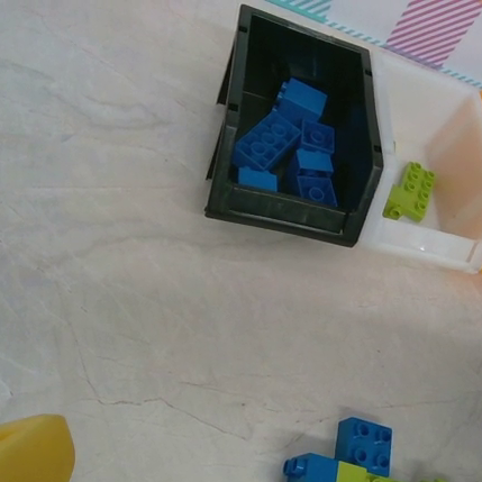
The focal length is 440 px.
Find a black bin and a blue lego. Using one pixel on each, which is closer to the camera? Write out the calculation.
Black bin: pixel (275, 49), depth ≈ 38.5 cm
Blue lego: pixel (363, 444), depth ≈ 28.6 cm
Compare the depths: 28.6 < 38.5
Answer: blue lego
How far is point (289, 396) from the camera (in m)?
0.305
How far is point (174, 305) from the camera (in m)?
0.306
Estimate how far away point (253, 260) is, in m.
0.345
